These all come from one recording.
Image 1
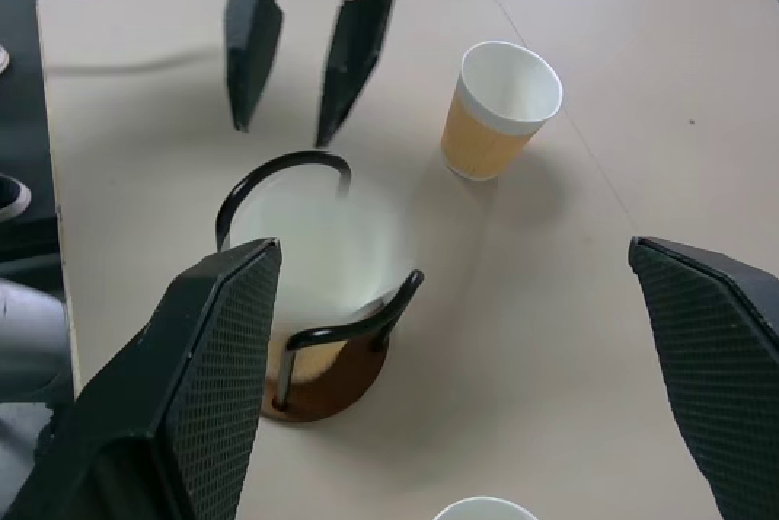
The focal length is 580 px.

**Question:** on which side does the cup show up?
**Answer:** right

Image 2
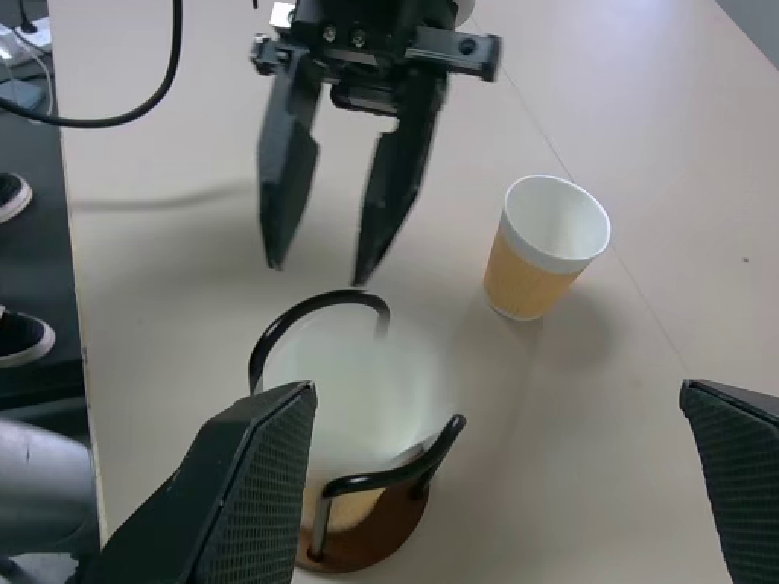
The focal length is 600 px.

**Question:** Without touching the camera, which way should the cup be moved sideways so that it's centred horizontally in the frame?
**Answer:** left

